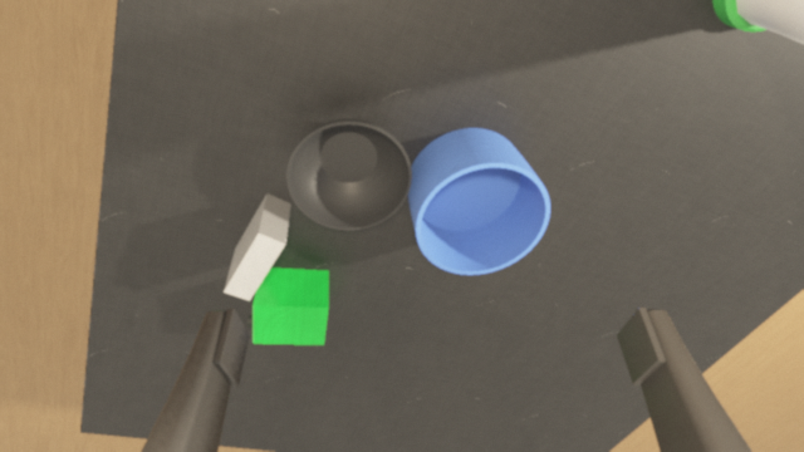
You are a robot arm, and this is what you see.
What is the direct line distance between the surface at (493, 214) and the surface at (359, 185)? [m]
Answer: 0.158
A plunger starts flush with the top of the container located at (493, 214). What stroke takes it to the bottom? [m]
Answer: 0.070
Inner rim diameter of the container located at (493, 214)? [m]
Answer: 0.122
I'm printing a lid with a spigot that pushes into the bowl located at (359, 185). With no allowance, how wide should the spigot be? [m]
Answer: 0.111
